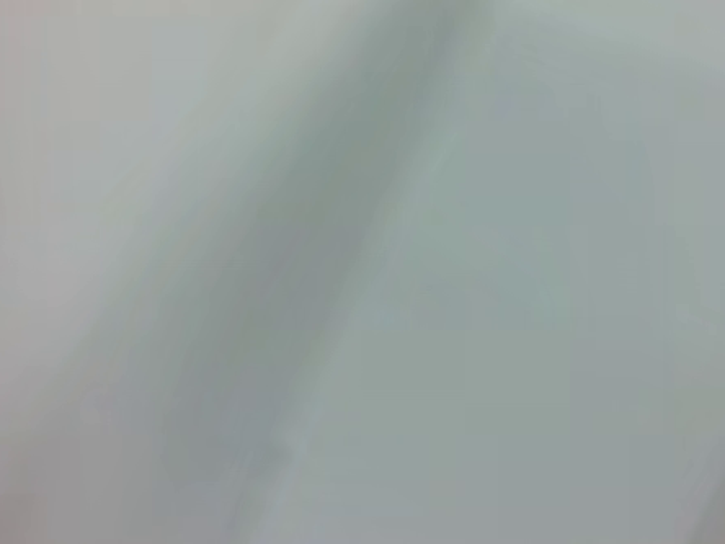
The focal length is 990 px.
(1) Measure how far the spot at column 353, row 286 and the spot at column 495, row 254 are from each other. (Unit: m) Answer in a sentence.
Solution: It's about 0.131 m.
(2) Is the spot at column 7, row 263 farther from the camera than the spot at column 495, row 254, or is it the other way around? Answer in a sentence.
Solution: The spot at column 495, row 254 is farther.
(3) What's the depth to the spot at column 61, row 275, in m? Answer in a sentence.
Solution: I'd say 0.507 m.
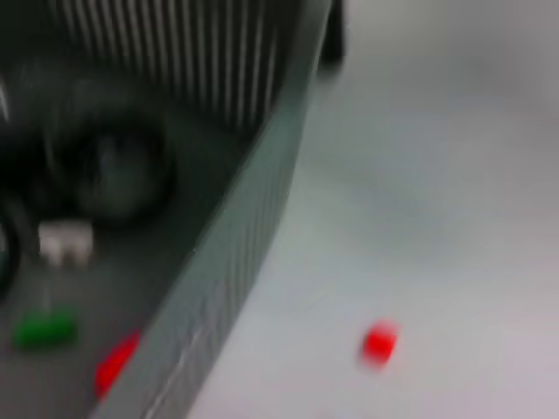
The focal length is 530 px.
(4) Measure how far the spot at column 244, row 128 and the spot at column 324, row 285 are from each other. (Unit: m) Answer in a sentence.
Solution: It's about 0.124 m.
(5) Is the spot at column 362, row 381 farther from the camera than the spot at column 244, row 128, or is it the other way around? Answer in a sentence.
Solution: The spot at column 244, row 128 is farther.
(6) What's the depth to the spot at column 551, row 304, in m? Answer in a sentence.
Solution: I'd say 0.341 m.
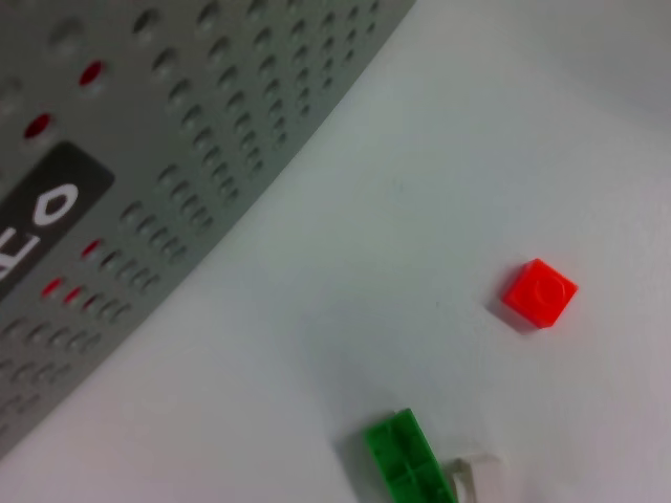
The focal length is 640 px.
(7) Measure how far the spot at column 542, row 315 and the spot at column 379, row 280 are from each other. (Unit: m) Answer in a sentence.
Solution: It's about 0.051 m.
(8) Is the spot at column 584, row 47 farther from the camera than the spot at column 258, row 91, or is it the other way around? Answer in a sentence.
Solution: The spot at column 584, row 47 is farther.
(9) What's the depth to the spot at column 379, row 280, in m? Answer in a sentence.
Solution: I'd say 0.205 m.
